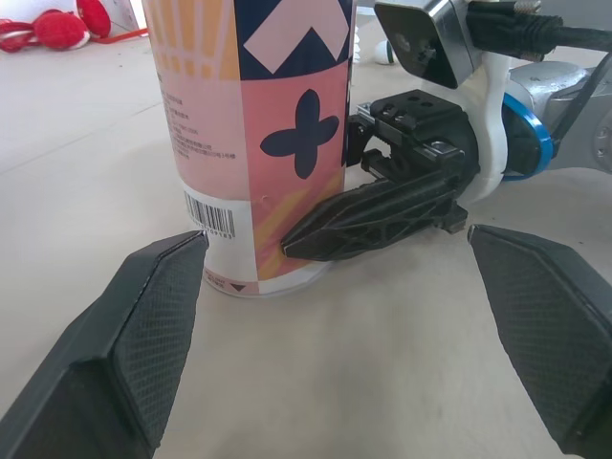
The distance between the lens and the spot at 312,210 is 0.147 m.
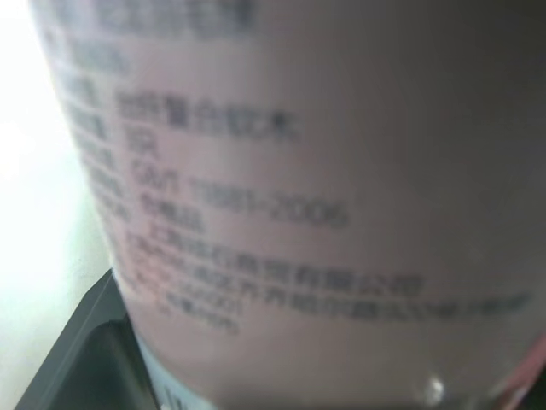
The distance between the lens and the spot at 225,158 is 0.044 m.
